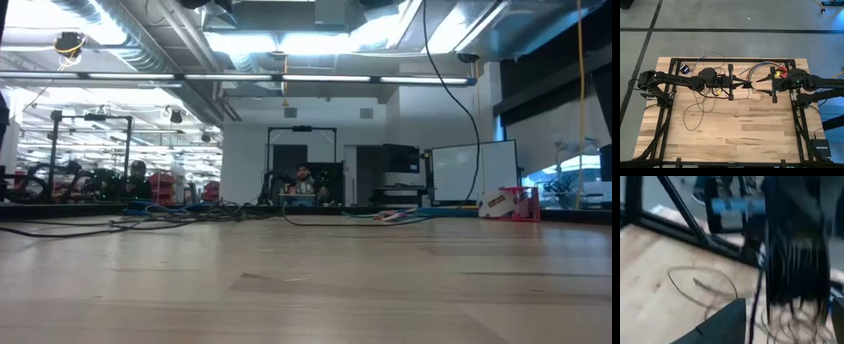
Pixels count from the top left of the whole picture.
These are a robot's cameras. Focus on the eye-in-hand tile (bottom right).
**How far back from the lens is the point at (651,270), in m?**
Roughly 0.602 m

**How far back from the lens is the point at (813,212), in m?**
Roughly 0.147 m

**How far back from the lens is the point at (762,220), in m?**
Roughly 0.228 m

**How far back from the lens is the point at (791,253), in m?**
Roughly 0.141 m

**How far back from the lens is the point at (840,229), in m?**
Roughly 0.194 m

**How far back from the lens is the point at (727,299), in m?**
Roughly 0.587 m

